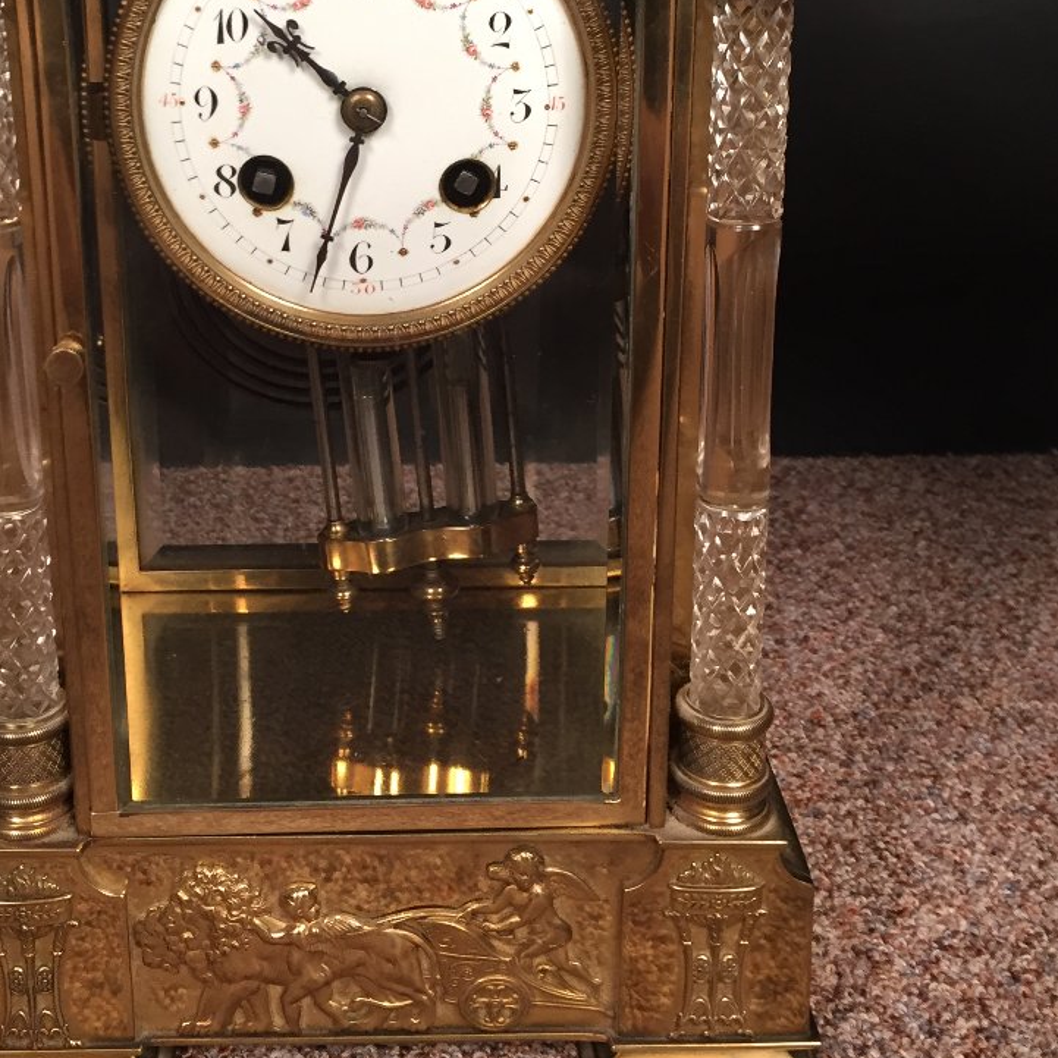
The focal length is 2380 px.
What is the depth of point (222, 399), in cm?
53.8
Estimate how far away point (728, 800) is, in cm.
52.8
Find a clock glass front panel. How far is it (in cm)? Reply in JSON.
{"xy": [385, 414], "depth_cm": 54.6}
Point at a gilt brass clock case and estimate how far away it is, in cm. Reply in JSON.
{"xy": [276, 492], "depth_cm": 54.9}
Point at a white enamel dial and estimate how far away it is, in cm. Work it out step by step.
Position in the image: (363, 93)
Opposite edges: (112, 57), (609, 132)
Size in pixels = √((609 − 112)² + (132 − 57)²) = 503 px
True size ≈ 10.6 cm
Distance = focal length × true size / size in pixels = 2380 × 10.6 / 503 = 50.2 cm
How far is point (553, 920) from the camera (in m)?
0.537
